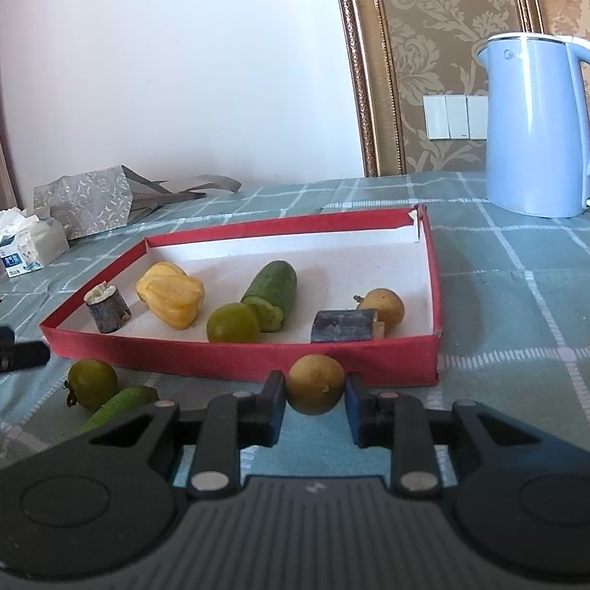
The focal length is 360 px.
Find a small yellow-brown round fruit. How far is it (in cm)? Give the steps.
Location: (316, 384)
Edge pixels: (315, 354), (315, 415)
Size in pixels = 415 - 354 = 61 px
True size ≈ 2.3 cm
Depth = focal length * true size / size in pixels = 360 * 2.3 / 61 = 13.6 cm
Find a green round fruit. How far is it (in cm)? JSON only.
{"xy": [233, 324], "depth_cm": 21.4}
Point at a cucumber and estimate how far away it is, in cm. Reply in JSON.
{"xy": [273, 294], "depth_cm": 23.7}
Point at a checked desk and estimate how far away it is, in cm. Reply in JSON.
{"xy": [565, 324], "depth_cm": 19.9}
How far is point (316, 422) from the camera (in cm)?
17.4
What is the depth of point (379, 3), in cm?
50.5
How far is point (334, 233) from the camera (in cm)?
34.3
